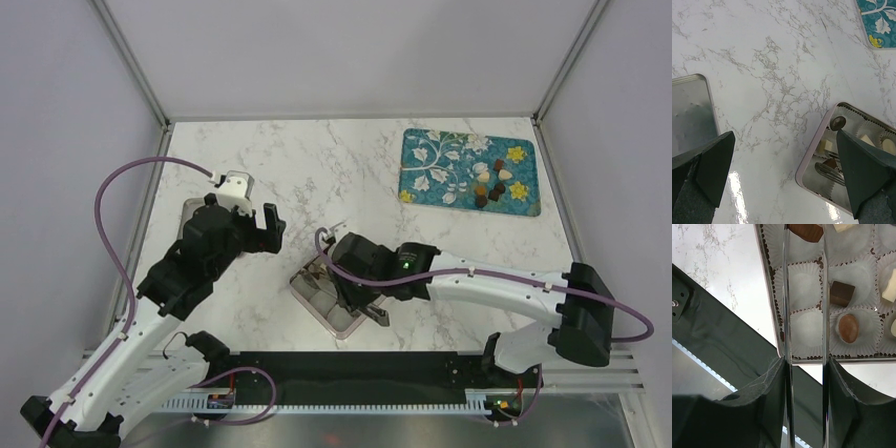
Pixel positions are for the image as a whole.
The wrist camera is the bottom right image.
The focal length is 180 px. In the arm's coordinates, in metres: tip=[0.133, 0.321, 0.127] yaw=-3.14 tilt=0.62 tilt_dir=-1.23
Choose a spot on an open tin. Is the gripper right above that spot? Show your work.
Open tin: pixel (862, 360)
Spot straight below the gripper: (824, 332)
Error right in the picture ≈ 0.048 m
Error up in the picture ≈ -0.026 m
Picture right, in the arm's axes = (cos(yaw), sin(yaw)) = (cos(-3.14), sin(-3.14)) = (-1.000, -0.002)
Picture up, in the arm's axes = (-sin(yaw), cos(yaw)) = (0.002, -1.000)
Move = error right × picture right + error up × picture up = 0.048 × (-1.000, -0.002) + (-0.026) × (0.002, -1.000) = (-0.048, 0.026) m
New position = tip + move = (0.133, 0.321) + (-0.048, 0.026) = (0.085, 0.347) m
Distance to move = √((-0.048)² + 0.026²) = 0.055 m
Lined up (within 0.02 m)? 0.055 ≥ 0.02, so no
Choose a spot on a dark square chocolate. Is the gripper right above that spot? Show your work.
Dark square chocolate: pixel (841, 293)
Spot straight below the gripper: (824, 332)
Error right in the picture ≈ 0.020 m
Error up in the picture ≈ 0.050 m
Picture right, in the arm's axes = (cos(yaw), sin(yaw)) = (cos(-3.14), sin(-3.14)) = (-1.000, -0.002)
Picture up, in the arm's axes = (-sin(yaw), cos(yaw)) = (0.002, -1.000)
Move = error right × picture right + error up × picture up = 0.020 × (-1.000, -0.002) + 0.050 × (0.002, -1.000) = (-0.020, -0.050) m
New position = tip + move = (0.133, 0.321) + (-0.020, -0.050) = (0.113, 0.271) m
Distance to move = √((-0.020)² + (-0.050)²) = 0.054 m
Lined up (within 0.02 m)? 0.054 ≥ 0.02, so no
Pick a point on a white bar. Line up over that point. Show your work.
White bar: pixel (895, 285)
Spot straight below the gripper: (824, 332)
Error right in the picture ≈ 0.078 m
Error up in the picture ≈ 0.059 m
Picture right, in the arm's axes = (cos(yaw), sin(yaw)) = (cos(-3.14), sin(-3.14)) = (-1.000, -0.002)
Picture up, in the arm's axes = (-sin(yaw), cos(yaw)) = (0.002, -1.000)
Move = error right × picture right + error up × picture up = 0.078 × (-1.000, -0.002) + 0.059 × (0.002, -1.000) = (-0.078, -0.059) m
New position = tip + move = (0.133, 0.321) + (-0.078, -0.059) = (0.055, 0.262) m
Distance to move = √((-0.078)² + (-0.059)²) = 0.098 m
Lined up to begin with (within 0.02 m)? 0.098 ≥ 0.02, so no
